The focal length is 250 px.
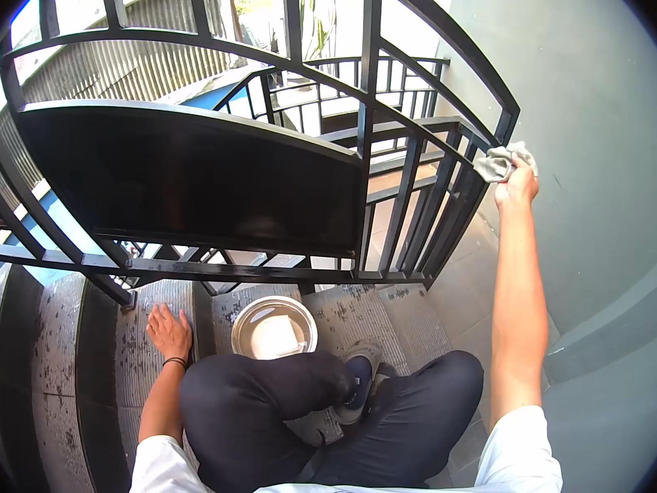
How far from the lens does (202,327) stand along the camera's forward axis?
62.0 cm

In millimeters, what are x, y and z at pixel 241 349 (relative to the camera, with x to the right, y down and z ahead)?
(-239, 281, 621)

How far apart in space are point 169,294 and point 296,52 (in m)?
0.663

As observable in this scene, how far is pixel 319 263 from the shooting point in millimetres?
1394

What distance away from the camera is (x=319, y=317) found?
92.4 cm

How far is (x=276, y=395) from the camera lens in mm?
313

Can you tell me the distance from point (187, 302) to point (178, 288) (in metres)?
0.061

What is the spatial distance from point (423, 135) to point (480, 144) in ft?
1.024

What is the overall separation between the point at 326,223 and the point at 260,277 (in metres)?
0.317

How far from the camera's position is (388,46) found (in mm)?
290

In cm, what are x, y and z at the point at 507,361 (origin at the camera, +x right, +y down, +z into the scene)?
(24.7, 15.6, 25.7)

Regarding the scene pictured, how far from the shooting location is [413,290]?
1159mm

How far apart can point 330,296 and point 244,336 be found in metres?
0.406

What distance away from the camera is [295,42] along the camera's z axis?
0.260m

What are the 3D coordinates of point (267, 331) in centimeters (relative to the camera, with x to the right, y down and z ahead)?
(-17.4, 24.2, 68.2)

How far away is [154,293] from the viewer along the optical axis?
611 mm

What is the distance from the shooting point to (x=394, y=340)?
853 mm
